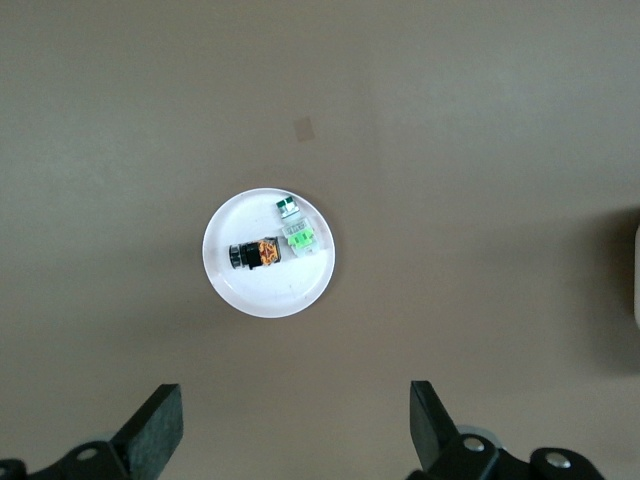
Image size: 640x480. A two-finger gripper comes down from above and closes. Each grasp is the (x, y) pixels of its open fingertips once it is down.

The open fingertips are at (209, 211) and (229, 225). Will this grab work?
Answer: Yes

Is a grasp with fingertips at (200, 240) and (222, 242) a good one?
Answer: Yes

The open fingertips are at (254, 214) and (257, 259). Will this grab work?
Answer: No

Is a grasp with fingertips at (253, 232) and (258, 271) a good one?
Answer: Yes

